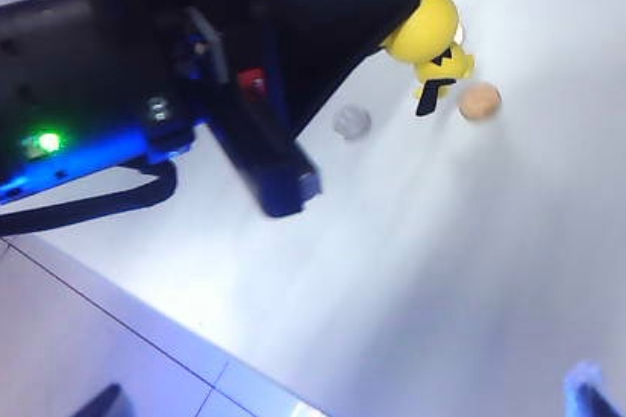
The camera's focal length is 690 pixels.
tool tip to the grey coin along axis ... 22.9 centimeters
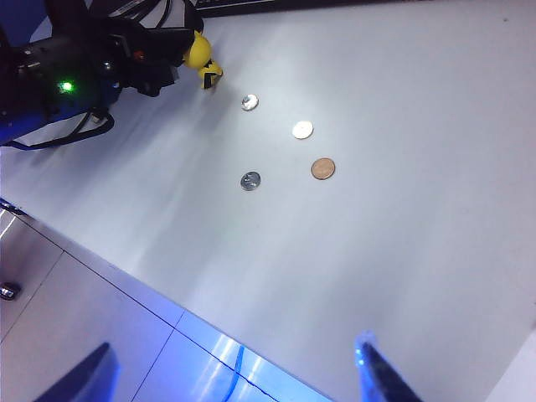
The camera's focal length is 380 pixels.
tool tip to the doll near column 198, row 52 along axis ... 33.0 centimeters
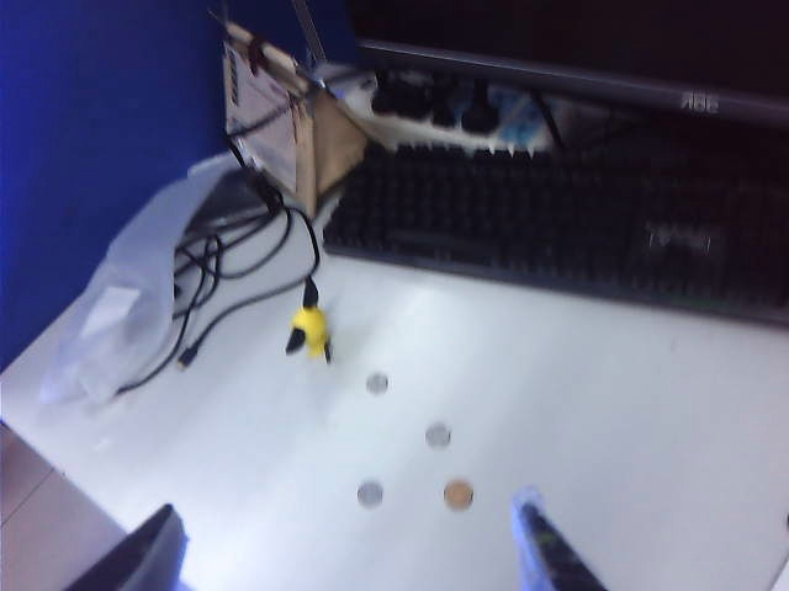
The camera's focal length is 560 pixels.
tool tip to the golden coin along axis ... 20.1 centimeters
